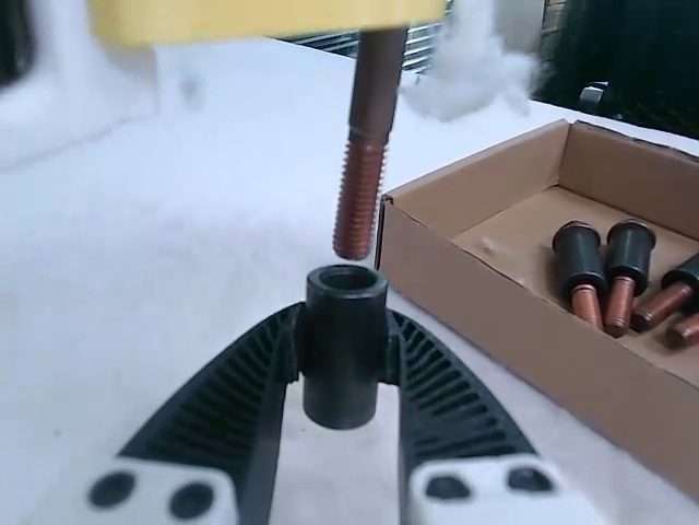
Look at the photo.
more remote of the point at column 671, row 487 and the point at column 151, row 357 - the point at column 151, row 357
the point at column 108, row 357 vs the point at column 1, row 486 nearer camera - the point at column 1, row 486
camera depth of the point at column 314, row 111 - 41.6 centimeters
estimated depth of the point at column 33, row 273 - 23.1 centimeters
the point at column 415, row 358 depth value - 11.1 centimeters
